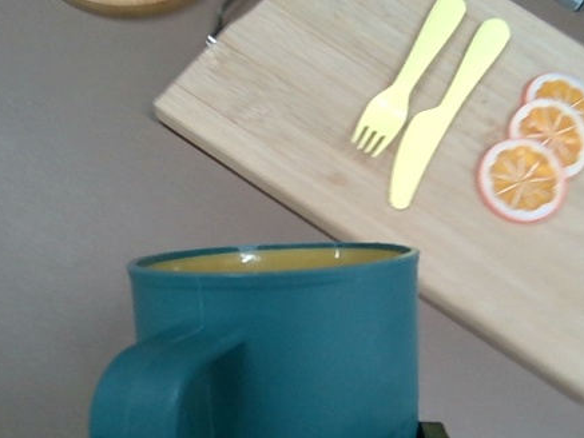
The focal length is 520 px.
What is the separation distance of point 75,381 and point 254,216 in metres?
0.137

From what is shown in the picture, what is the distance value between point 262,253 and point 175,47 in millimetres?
248

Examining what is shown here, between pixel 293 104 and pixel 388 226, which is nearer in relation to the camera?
pixel 388 226

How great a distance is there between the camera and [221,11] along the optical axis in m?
0.380

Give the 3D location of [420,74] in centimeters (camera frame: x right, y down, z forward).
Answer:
(8.6, -9.7, 35.2)

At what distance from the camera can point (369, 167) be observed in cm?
32.7

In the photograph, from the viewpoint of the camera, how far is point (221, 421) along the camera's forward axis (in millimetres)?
95

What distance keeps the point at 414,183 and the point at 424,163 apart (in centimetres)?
1.6

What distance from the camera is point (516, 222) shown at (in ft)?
1.060

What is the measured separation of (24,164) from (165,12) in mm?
144

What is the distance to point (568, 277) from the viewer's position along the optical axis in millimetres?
314

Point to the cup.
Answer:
(285, 362)

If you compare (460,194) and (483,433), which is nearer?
(483,433)

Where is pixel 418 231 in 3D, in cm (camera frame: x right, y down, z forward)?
(7.8, 0.8, 31.4)

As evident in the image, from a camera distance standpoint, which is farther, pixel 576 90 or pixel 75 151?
pixel 576 90

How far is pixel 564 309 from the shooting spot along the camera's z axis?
12.04 inches

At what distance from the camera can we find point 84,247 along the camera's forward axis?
30.5 centimetres

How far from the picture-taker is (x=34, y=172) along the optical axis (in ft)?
1.047
